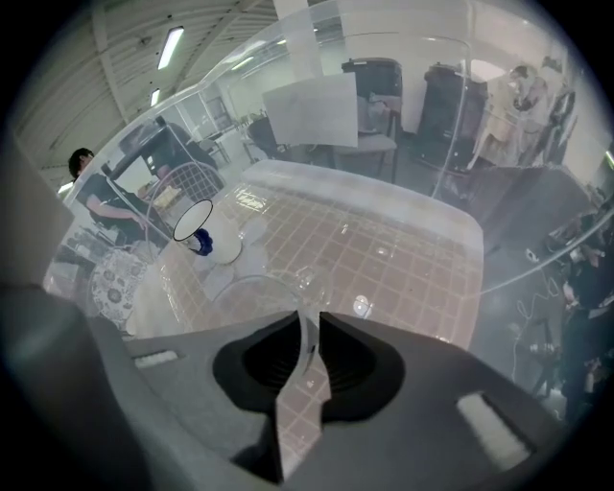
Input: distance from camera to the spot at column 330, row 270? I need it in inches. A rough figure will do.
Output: Somewhere near 8 in.
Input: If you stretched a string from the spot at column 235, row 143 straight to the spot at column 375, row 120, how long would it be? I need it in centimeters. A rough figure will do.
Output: 33 cm or so.
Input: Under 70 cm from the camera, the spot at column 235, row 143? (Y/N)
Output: Y
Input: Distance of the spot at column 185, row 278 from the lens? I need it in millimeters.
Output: Close to 244 mm.
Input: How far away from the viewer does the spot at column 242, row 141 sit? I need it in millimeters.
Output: 291 mm.
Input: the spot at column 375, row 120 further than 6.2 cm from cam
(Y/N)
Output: Y
